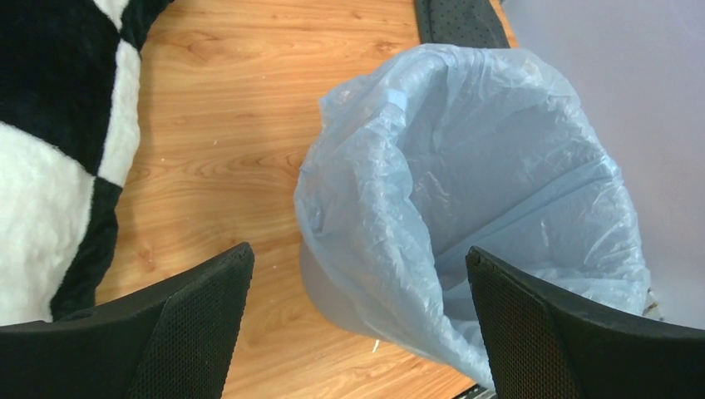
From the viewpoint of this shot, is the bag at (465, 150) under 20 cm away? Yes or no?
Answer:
no
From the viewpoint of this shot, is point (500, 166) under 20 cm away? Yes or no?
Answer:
no
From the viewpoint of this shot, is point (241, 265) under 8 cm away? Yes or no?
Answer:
no
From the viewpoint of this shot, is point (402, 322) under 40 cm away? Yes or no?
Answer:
yes
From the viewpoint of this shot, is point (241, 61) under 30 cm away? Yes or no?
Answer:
no
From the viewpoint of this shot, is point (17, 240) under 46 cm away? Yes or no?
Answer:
yes
